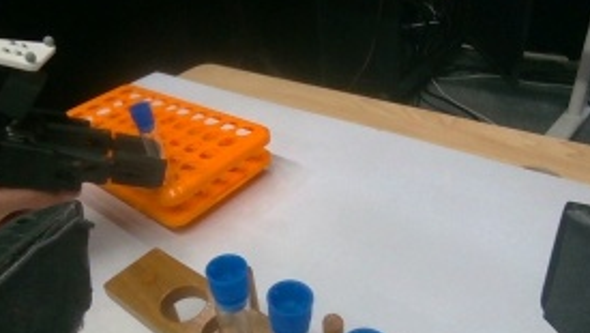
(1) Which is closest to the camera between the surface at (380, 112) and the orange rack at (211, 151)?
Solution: The orange rack at (211, 151).
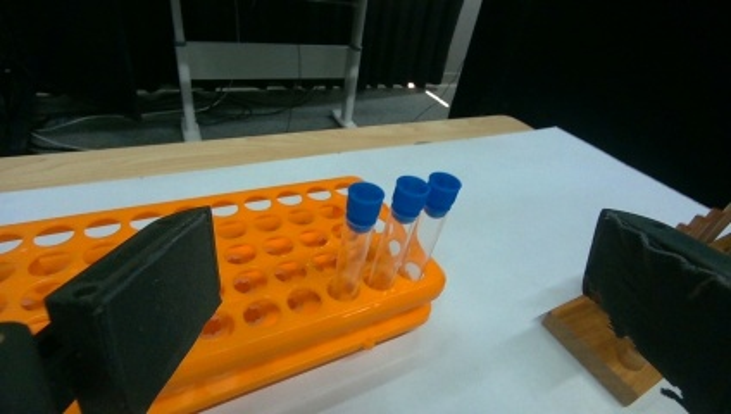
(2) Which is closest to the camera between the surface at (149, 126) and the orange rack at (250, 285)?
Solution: The orange rack at (250, 285).
